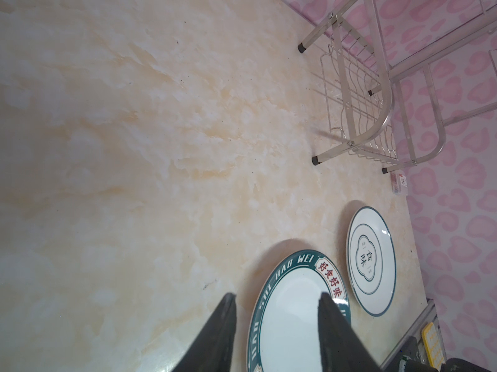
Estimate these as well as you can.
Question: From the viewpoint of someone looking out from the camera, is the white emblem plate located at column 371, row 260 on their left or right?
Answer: right

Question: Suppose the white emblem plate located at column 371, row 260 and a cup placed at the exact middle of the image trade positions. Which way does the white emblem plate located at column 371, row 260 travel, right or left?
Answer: left

